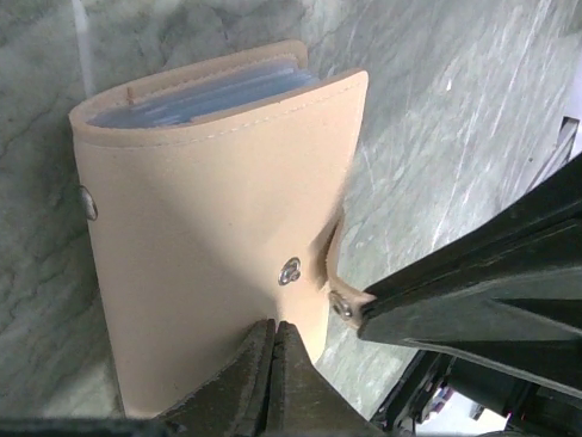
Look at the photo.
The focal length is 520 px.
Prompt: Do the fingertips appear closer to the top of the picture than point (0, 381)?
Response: yes

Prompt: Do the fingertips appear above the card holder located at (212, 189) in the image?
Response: no

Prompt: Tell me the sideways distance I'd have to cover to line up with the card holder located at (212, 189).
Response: left by 11 mm

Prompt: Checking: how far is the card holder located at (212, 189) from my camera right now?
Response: about 103 mm

